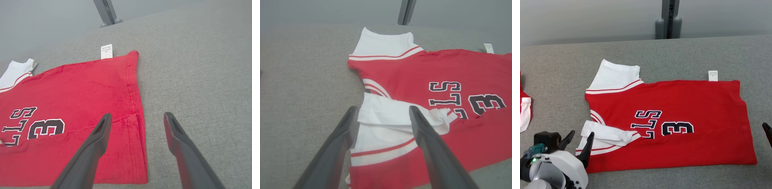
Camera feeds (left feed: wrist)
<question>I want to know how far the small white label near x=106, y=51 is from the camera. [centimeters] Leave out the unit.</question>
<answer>29.3</answer>
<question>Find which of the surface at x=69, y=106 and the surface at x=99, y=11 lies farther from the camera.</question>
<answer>surface at x=99, y=11</answer>
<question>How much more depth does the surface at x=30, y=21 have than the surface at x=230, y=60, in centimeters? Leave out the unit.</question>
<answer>41.2</answer>
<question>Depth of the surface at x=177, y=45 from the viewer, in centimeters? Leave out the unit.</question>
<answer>25.4</answer>
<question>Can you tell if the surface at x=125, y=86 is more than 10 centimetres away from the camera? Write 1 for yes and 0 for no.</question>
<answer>1</answer>
